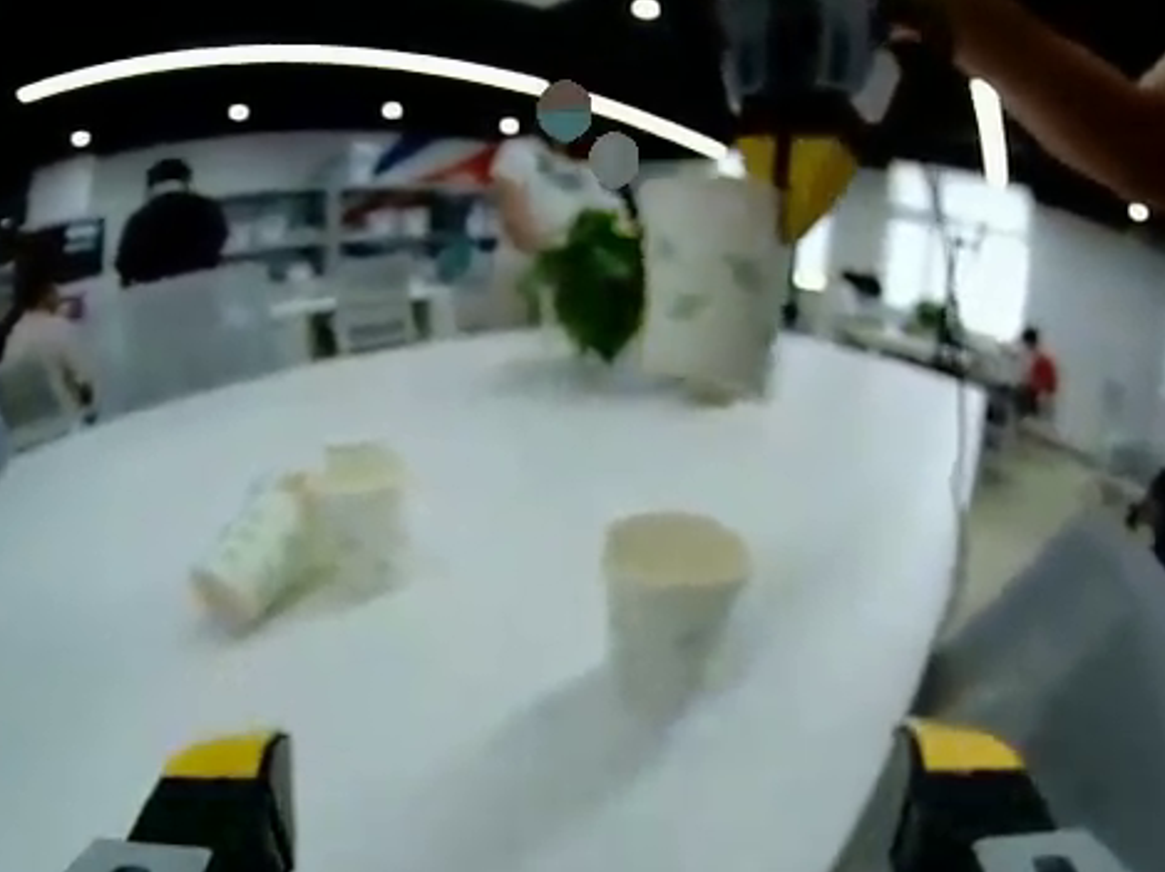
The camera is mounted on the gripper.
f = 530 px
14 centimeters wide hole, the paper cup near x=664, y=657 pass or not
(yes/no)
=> yes
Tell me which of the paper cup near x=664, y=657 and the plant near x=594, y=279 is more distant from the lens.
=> plant
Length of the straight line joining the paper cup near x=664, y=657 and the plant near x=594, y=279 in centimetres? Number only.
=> 64.0
